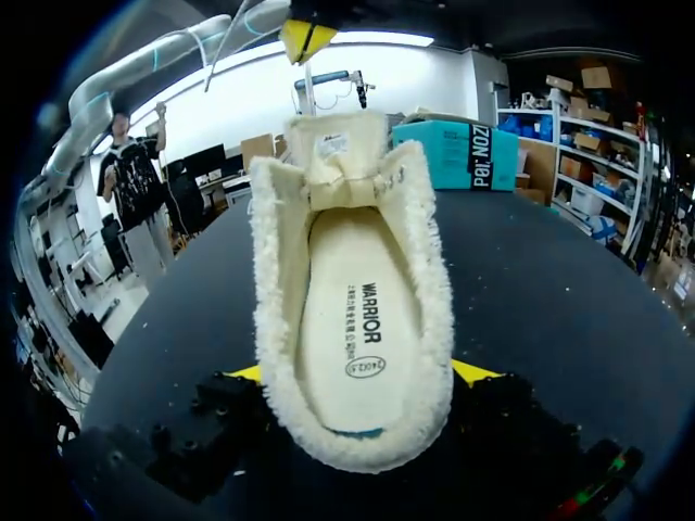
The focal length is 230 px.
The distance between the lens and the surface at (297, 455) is 7.6 centimetres.
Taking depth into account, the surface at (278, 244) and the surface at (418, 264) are 6.0 centimetres apart.
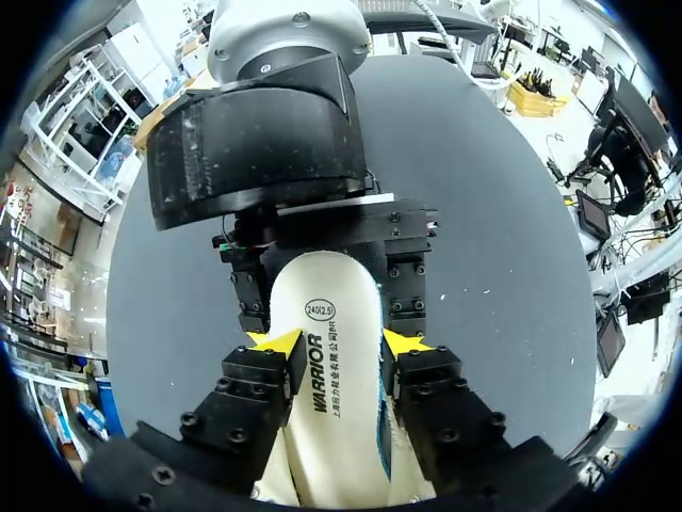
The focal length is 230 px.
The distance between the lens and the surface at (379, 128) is 22.2 centimetres.
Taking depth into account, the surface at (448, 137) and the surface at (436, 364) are 23.0 centimetres apart.
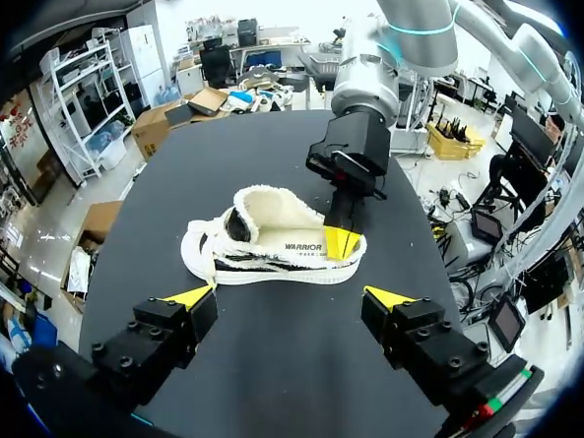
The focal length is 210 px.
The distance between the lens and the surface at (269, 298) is 26.8 centimetres.
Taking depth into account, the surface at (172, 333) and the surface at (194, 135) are 65.1 centimetres apart.
